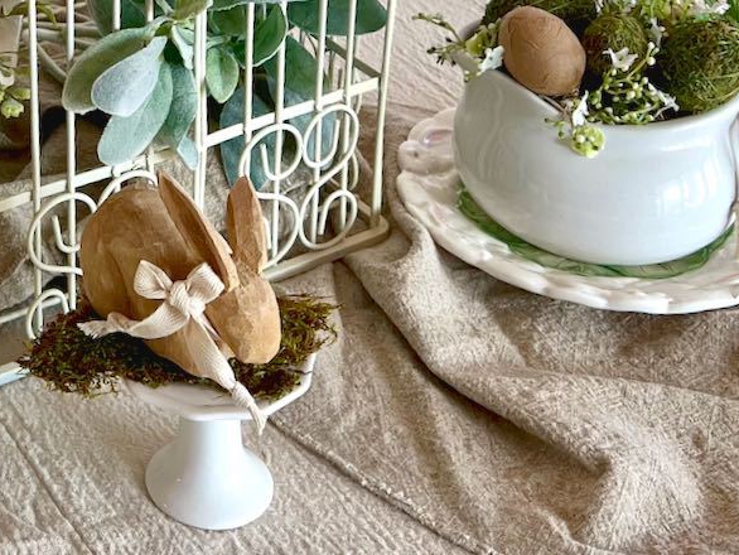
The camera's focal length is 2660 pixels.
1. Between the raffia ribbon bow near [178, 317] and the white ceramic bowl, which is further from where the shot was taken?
The white ceramic bowl, I'd say.
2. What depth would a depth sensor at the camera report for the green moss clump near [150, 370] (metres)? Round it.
Roughly 1.2 metres.
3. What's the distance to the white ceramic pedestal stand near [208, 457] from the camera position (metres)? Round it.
Depth: 1.2 metres.
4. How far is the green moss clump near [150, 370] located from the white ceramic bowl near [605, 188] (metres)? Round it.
Roughly 0.3 metres in a straight line.
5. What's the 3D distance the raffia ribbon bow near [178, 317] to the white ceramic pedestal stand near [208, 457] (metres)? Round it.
I get 0.1 metres.
